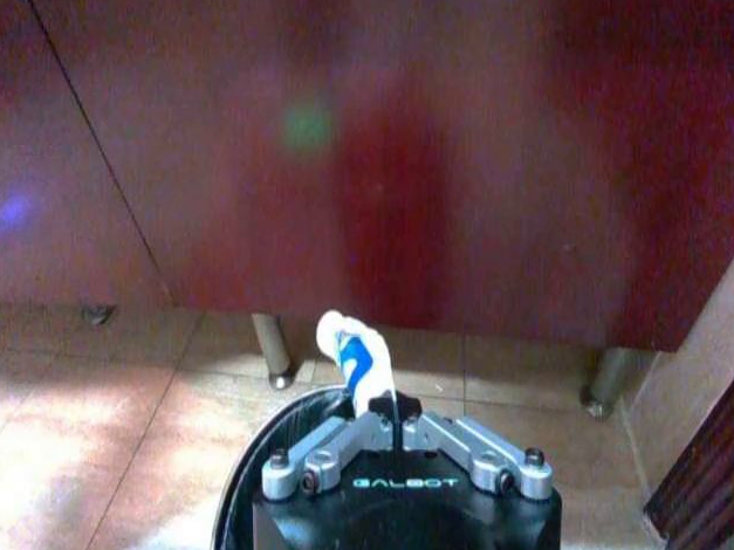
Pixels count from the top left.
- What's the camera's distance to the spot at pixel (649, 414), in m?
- Roughly 0.601 m
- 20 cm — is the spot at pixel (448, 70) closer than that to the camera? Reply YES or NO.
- NO
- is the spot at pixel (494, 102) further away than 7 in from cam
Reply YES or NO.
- YES
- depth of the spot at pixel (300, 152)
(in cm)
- Roughly 45.8 cm
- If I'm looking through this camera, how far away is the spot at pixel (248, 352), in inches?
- Roughly 33.1 in
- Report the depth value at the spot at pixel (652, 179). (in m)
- Roughly 0.404 m
